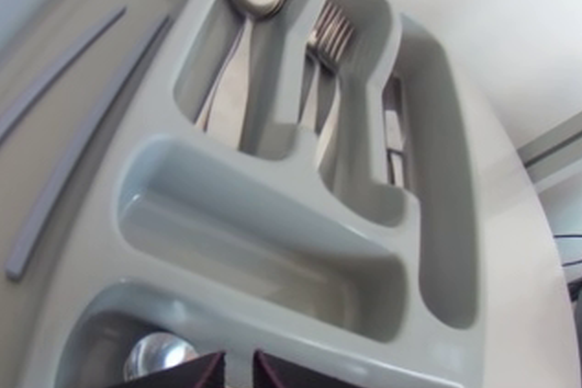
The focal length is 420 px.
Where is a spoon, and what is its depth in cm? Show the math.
Position in the image: (155, 355)
Edge pixels: (125, 361), (187, 342)
Size in pixels = √((187 − 125)² + (361 − 342)²) = 65 px
Physical size ≈ 2.3 cm
Distance = focal length × physical size / size in pixels = 420 × 2.3 / 65 = 14.9 cm
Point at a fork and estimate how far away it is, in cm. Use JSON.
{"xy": [335, 34], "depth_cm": 28.2}
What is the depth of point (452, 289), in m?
0.209
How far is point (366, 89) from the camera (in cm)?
25.6
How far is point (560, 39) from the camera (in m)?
0.493
